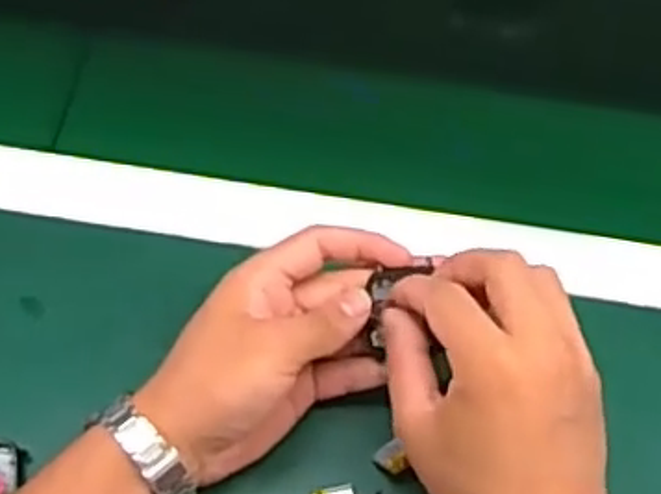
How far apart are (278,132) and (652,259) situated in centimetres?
25.8

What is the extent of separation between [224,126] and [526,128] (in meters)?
0.182

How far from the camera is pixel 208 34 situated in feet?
4.626

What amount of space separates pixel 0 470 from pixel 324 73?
306mm

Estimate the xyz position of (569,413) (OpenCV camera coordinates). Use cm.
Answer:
(9.4, 6.5, 40.0)

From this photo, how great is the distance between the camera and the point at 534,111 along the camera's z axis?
631mm

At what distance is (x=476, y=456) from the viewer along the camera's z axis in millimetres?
397

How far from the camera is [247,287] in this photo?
0.459 meters

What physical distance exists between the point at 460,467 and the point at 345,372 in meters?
0.098

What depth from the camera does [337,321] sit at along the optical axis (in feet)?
1.518

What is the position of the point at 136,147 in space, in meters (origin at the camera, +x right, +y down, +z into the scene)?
(-0.113, -0.057, 0.608)

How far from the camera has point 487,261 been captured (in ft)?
1.400

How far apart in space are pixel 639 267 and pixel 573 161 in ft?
0.327

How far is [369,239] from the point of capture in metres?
0.471

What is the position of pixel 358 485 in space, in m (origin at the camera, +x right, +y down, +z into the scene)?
(0.013, 0.111, 0.475)

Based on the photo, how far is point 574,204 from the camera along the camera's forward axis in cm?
62.8

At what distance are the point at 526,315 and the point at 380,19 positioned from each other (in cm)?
100.9

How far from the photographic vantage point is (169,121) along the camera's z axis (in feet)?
2.022
